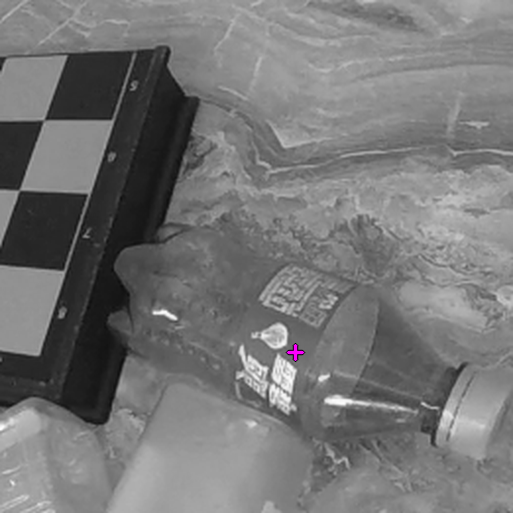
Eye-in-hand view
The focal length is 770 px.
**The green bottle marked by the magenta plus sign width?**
5.6 cm

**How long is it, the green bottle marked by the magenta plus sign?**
15.3 cm

